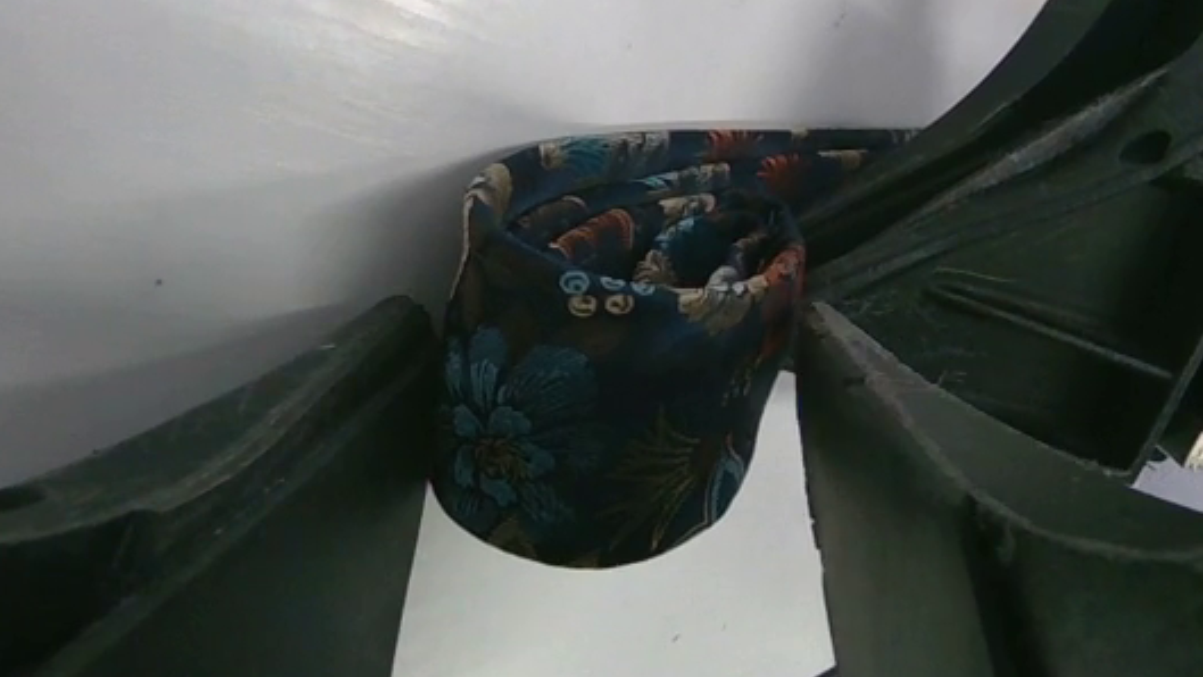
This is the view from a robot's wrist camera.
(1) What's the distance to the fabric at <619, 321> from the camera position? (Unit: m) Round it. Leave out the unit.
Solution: 0.12
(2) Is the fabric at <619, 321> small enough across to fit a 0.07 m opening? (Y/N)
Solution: Y
